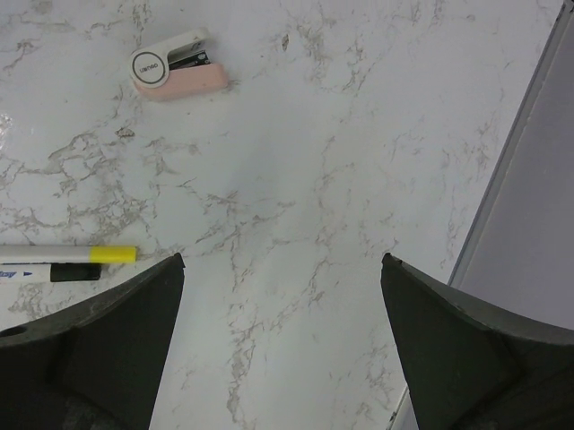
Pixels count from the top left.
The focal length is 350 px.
- gripper tip distance to the pen @ column 13, row 254: 19.9 cm
- the pale pink stapler approach-axis distance ahead of gripper: 15.8 cm
- lateral gap from the jaws to the pale pink stapler: left 7.7 cm
